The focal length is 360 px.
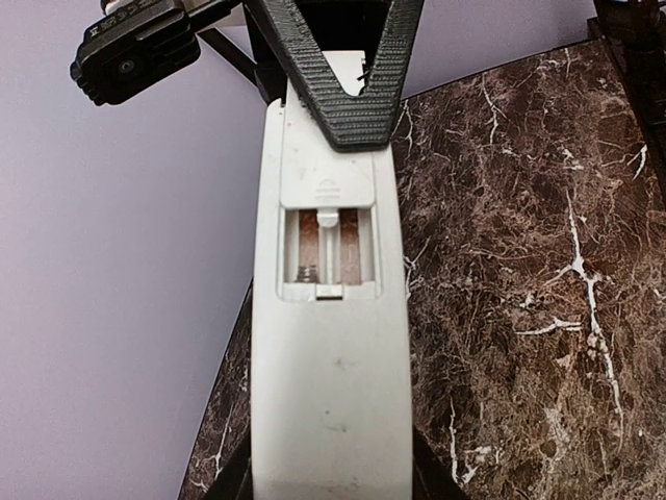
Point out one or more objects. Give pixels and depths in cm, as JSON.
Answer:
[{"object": "small metal spring", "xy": [305, 273], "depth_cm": 8.8}]

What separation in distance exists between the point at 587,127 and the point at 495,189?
0.162m

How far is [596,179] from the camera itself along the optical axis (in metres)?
0.332

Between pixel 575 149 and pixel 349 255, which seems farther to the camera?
pixel 575 149

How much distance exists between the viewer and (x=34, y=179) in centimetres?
46.5

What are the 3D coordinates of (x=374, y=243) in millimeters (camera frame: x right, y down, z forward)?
(12, -2, 83)

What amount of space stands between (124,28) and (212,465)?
62.7 centimetres

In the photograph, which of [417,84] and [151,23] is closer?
[151,23]

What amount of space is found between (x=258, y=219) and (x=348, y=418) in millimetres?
51

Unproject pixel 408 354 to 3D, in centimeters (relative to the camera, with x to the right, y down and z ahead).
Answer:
(1.8, 2.2, 7.4)

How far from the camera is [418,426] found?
34.8 cm

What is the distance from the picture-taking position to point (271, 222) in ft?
0.281

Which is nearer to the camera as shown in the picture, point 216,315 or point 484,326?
point 484,326

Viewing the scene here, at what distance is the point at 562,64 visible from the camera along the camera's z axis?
1.451 feet

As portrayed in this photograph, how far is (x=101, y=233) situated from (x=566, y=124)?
0.762 metres

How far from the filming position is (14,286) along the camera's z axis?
428 millimetres

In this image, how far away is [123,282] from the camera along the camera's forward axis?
57.2 cm

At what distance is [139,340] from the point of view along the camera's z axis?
58.0cm
